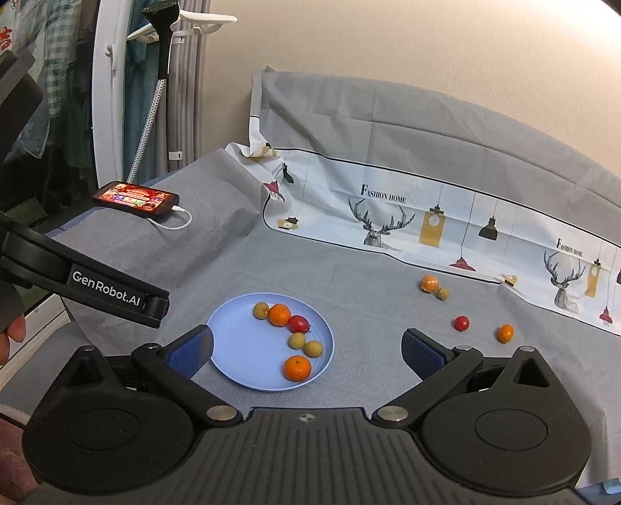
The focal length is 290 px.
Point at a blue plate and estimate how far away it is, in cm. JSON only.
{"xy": [251, 349], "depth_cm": 41.9}
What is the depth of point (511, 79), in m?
0.606
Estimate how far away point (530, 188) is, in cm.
60.5
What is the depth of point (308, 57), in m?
0.805
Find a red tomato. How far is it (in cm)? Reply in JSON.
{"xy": [298, 325], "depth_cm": 45.5}
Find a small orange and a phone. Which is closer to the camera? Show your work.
Small orange: pixel (296, 369), depth ≈ 37.4 cm
Phone: pixel (145, 202), depth ≈ 42.1 cm
Compare the depths: 37.4 < 42.1
Closer: small orange
